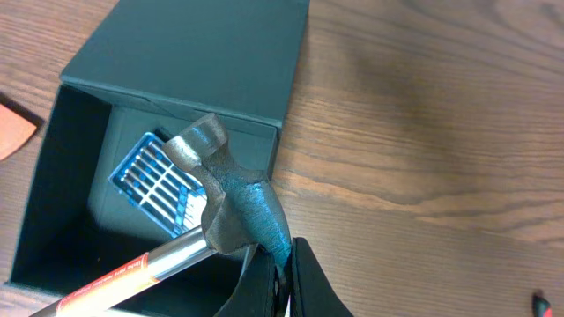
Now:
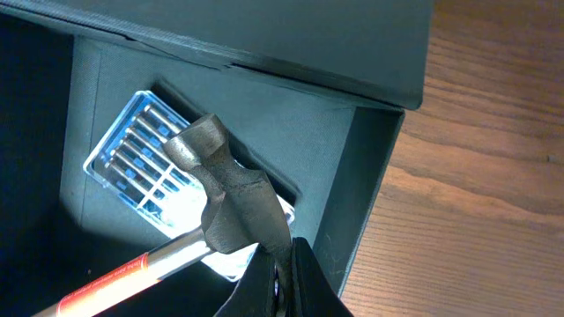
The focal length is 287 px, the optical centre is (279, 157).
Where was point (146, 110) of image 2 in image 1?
[150, 144]
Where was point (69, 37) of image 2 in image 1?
[109, 106]
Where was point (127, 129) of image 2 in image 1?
[137, 156]
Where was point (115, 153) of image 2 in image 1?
[128, 171]
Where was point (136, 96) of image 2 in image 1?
[144, 135]
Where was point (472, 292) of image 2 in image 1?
[370, 265]
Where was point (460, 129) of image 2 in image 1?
[341, 152]
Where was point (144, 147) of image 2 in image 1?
[146, 167]
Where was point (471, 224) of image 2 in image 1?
[359, 214]
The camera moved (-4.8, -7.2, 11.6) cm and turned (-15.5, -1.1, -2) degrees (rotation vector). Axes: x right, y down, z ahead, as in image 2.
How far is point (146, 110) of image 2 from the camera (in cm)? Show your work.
Match in image 1: (150, 144)
Lens distortion: small
Corrected for the turn = (150, 144) rotated by (15.5, 1.1, 2) degrees = (152, 59)
Parallax in y = 59 − 110 = -51 px
Pixels from centre = 59 − 157 = -98 px
Depth = (focal length × move down − pixels from centre × move ahead) ÷ parallax = (287 × (-7.2) − (-98) × 11.6) ÷ (-51) = (-2066.4 − (-1136.8)) ÷ (-51) = -929.6 ÷ (-51) = 18.2 cm
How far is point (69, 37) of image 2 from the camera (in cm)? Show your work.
Match in image 1: (109, 106)
Lens distortion: small
Corrected for the turn = (109, 106) rotated by (15.5, 1.1, 2) degrees = (104, 14)
Parallax in x = 104 − 69 = 35 px
Pixels from centre = 104 − 279 = -175 px
Depth = (focal length × move right − pixels from centre × move ahead) ÷ parallax = (287 × (-4.8) − (-175) × 11.6) ÷ 35 = (-1377.6 − (-2030)) ÷ 35 = 652.4 ÷ 35 = 18.6 cm
